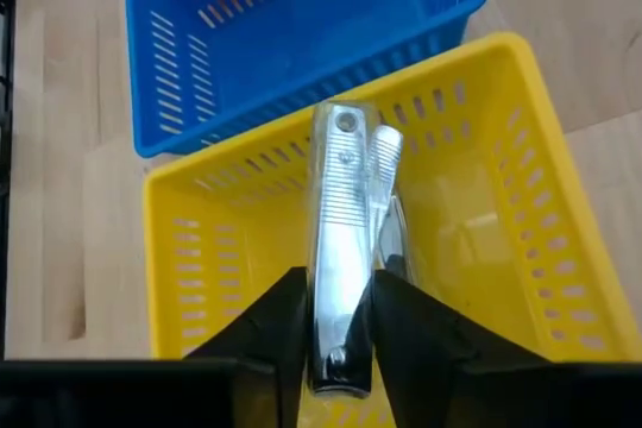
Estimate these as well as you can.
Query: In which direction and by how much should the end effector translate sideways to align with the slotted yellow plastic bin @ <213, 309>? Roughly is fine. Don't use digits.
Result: Left by five centimetres.
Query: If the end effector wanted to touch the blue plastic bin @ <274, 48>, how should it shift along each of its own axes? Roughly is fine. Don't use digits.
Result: Left by two centimetres, then up by seven centimetres, then forward by fourteen centimetres.
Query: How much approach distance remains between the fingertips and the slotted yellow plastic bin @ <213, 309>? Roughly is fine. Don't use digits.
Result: Five centimetres.
